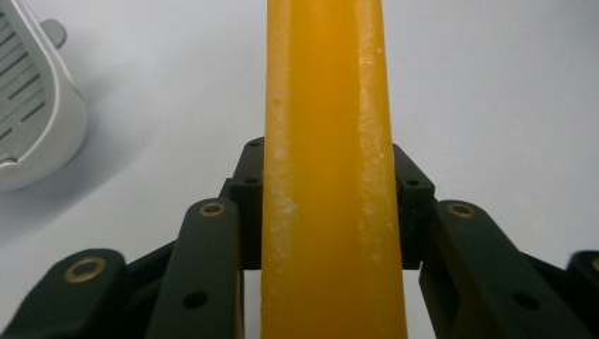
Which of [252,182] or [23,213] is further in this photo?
[23,213]

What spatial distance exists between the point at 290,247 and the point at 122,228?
6.16 inches

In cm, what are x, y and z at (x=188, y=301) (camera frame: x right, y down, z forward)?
(-1.9, 2.3, 5.3)

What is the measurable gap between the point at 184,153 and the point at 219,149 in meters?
0.02

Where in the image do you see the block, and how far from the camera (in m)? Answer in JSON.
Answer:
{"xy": [328, 175], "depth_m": 0.075}

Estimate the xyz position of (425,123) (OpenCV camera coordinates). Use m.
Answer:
(0.092, -0.033, 0.220)

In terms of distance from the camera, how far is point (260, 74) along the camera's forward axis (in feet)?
0.73

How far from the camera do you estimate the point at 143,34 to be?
22.5 cm

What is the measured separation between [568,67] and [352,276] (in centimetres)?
29.0

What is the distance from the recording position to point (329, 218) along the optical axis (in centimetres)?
7.2

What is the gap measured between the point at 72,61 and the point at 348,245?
9.58 inches

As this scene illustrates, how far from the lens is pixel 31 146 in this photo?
0.15 metres

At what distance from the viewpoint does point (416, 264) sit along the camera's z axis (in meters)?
0.09

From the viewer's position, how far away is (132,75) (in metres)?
0.22

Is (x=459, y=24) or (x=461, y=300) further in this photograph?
(x=459, y=24)

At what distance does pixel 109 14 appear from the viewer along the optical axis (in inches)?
8.98

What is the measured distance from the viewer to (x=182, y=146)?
0.667ft

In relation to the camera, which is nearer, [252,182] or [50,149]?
[252,182]
